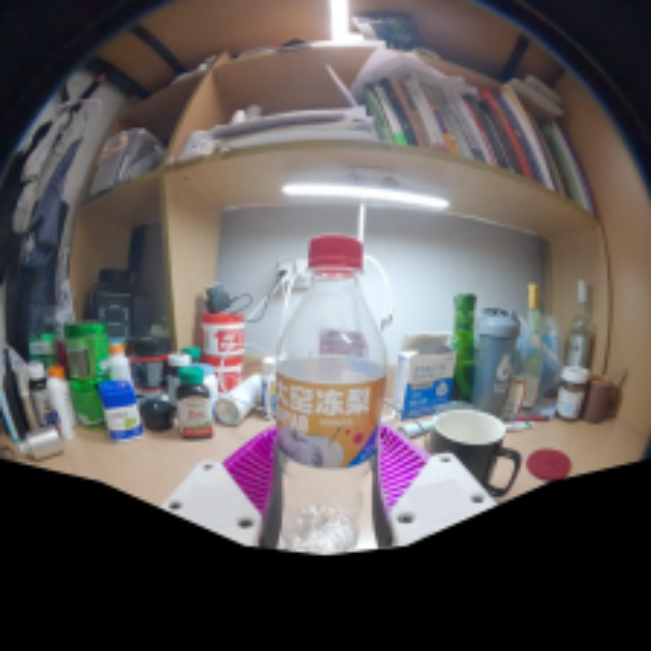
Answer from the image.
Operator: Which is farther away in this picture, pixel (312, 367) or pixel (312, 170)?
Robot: Pixel (312, 170)
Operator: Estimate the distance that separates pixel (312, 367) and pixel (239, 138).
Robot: Around 351 millimetres
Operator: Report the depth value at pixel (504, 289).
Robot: Around 670 millimetres
